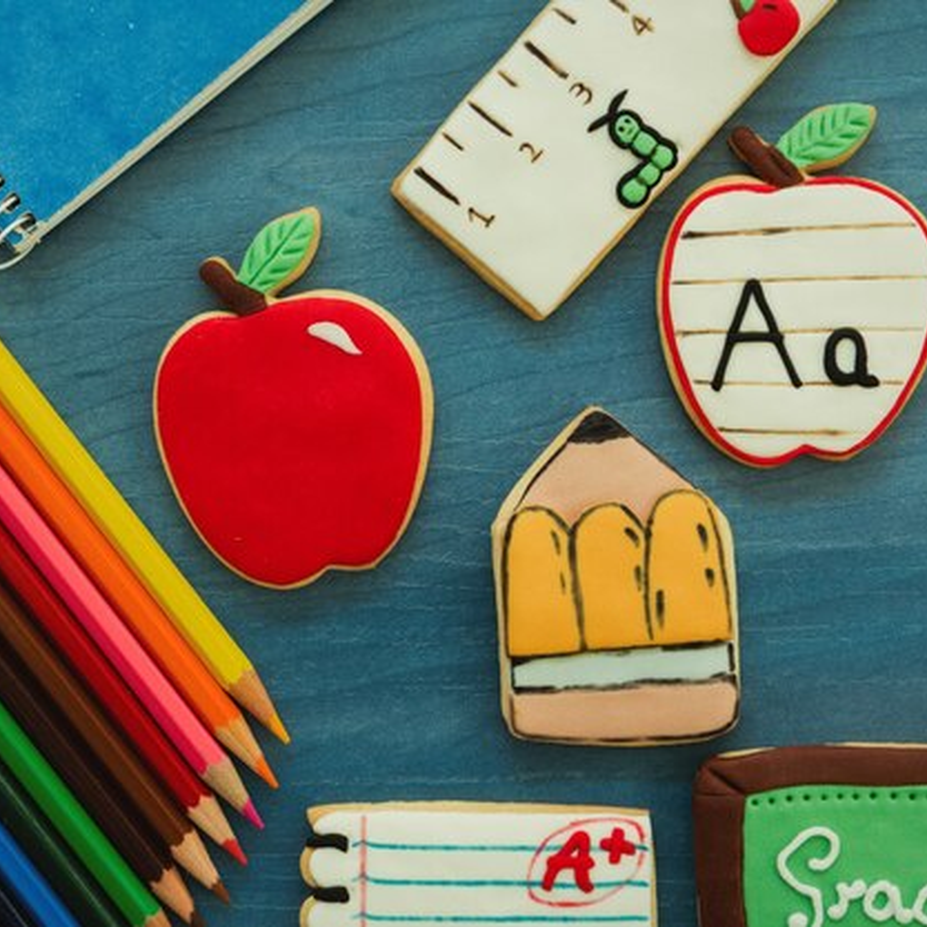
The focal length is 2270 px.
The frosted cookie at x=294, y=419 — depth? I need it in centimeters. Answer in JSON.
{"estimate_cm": 45.5}
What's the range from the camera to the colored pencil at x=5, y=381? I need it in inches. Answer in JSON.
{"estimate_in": 18.1}
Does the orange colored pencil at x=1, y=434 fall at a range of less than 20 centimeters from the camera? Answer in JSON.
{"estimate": false}
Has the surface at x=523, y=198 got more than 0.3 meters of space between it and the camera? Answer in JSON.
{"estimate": true}
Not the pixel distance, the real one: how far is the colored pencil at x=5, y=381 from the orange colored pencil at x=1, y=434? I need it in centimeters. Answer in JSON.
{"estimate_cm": 1.1}
